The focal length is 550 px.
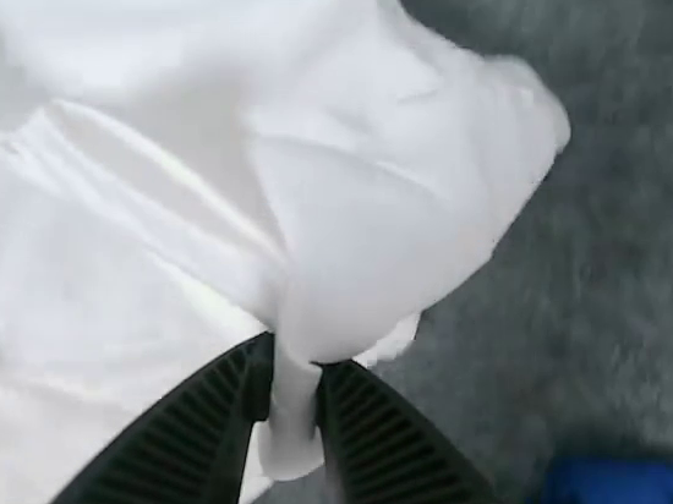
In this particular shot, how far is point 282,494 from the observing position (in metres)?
0.22

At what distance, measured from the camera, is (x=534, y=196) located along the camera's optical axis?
0.20 metres

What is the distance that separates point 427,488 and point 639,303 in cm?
16.8

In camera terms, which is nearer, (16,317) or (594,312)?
(16,317)

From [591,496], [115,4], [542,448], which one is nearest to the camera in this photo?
[115,4]

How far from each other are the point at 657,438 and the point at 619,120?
0.13m

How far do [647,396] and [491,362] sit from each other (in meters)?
0.07

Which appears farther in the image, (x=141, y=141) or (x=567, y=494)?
(x=567, y=494)

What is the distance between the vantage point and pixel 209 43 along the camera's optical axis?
17.5 centimetres

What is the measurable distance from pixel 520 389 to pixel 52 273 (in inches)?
7.09

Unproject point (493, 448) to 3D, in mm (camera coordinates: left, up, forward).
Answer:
(-64, -80, 225)

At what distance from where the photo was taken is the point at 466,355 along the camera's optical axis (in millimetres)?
215

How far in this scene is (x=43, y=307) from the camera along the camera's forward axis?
7.49 inches

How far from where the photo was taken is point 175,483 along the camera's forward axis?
0.274 ft

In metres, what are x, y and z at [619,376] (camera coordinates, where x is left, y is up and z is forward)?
(-0.113, -0.050, 0.222)

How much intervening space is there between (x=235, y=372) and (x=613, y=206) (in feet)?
0.53

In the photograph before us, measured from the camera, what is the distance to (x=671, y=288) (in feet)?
0.71

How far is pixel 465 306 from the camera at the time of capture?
0.21 meters

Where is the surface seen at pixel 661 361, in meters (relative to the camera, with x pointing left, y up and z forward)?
(-0.130, -0.044, 0.223)

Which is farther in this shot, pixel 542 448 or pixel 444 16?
pixel 542 448

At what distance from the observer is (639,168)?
0.675 ft

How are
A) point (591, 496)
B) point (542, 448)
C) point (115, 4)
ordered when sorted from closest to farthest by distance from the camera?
point (115, 4) → point (591, 496) → point (542, 448)

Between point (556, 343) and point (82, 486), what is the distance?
18.4 centimetres
